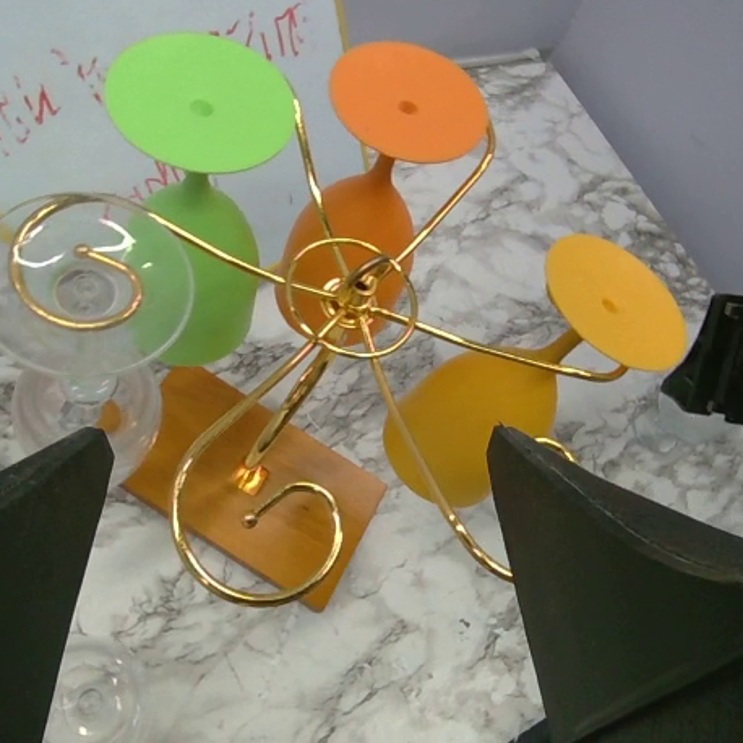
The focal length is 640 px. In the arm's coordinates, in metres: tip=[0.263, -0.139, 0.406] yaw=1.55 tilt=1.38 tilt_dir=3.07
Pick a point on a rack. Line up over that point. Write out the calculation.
Rack: at (347, 289)
Spot straight below the gripper: (189, 627)
Error right in the picture ~ 0.032 m
Error up in the picture ~ 0.094 m
Picture right, in the arm's axes = (cos(yaw), sin(yaw)) = (cos(1.55), sin(1.55)) = (0.021, 1.000)
Picture up, in the arm's axes = (-sin(yaw), cos(yaw)) = (-1.000, 0.021)
Move = error right * picture right + error up * picture up = 0.032 * (0.021, 1.000) + 0.094 * (-1.000, 0.021) = (-0.093, 0.034) m
Goal = tip + move = (0.263, -0.139) + (-0.093, 0.034) = (0.170, -0.105) m
Distance to move = sqrt((-0.093)**2 + 0.034**2) = 0.099 m
Lined up before the move (within 0.02 m)? 0.099 >= 0.02, so no
